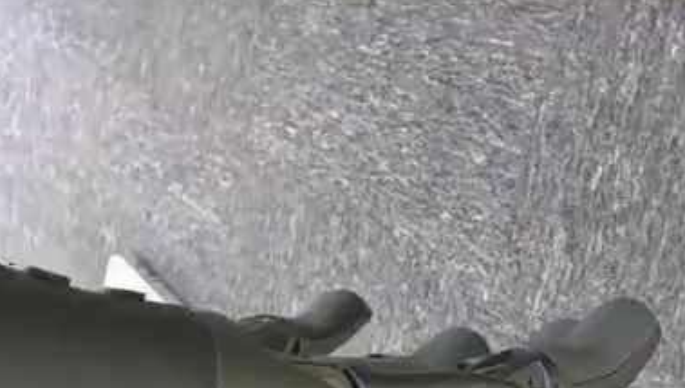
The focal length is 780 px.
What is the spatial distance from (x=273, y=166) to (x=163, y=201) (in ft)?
1.091

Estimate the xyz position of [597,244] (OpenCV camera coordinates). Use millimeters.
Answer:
(233, 46, 692)

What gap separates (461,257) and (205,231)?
548 millimetres

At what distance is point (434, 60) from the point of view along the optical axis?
0.862 meters

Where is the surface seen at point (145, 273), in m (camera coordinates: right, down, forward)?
(-0.343, 0.143, 1.436)

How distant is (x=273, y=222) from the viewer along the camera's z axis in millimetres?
1109

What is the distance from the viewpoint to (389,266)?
0.919m

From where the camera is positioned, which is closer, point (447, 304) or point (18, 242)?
point (447, 304)

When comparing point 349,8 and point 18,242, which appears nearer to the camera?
point 349,8

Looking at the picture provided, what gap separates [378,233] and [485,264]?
6.70 inches

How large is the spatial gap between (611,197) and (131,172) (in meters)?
0.997

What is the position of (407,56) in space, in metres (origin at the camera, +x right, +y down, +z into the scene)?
(0.076, -0.156, 0.897)

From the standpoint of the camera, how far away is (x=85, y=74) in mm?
1619

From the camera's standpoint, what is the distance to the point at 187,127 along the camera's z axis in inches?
51.02

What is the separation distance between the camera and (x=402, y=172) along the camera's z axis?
0.902 m

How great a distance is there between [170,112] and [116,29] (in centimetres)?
26.1

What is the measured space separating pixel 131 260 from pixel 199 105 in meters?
0.372

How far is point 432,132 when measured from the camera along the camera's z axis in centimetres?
86.2

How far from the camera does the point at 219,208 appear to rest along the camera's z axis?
1.225 meters

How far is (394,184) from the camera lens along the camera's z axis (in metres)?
0.913
